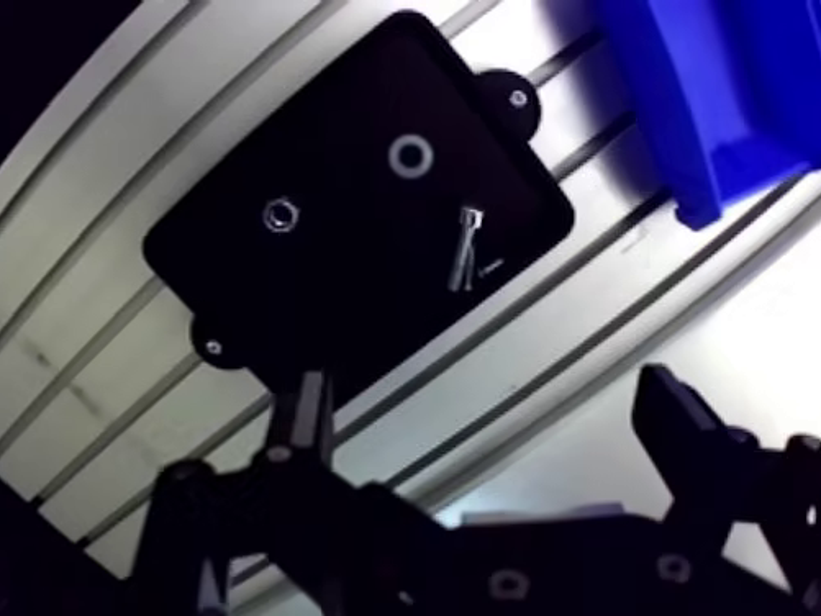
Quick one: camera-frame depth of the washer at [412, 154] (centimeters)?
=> 32.6 centimeters
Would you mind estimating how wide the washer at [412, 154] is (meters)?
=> 0.023 meters
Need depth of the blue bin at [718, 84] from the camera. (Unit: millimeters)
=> 312 millimeters
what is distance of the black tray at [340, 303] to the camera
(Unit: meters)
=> 0.353 meters
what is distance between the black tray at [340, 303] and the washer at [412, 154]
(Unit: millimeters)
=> 92 millimeters
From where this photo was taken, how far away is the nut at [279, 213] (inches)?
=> 13.1 inches
